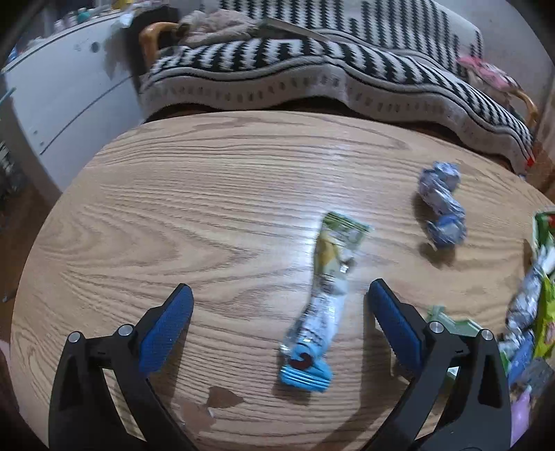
The surface at 280,110 sits 55.6 cm from the camera.
Given the surface at 146,173 and the surface at 426,270, the farther one from the lens is the surface at 146,173.
The surface at 174,230 has a depth from the camera of 14.4 cm.
The surface at 427,157 lies at roughly 19.1 cm from the camera.
The surface at 159,112 sits 57.4 cm from the camera.
The estimated depth of the surface at 203,219 from the camera is 14.8 cm.
The 3D distance between the surface at 280,110 and the surface at 427,157 comes to 47.5 cm.
